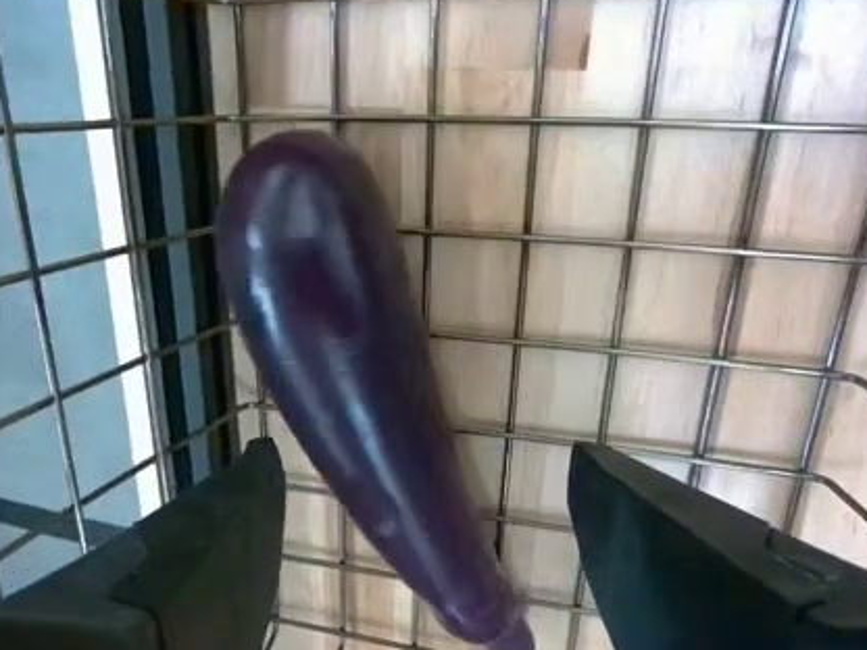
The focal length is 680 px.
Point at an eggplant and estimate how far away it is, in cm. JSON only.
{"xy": [355, 378], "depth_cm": 15.8}
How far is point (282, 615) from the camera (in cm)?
24.3
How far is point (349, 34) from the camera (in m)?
0.168
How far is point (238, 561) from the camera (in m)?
0.080
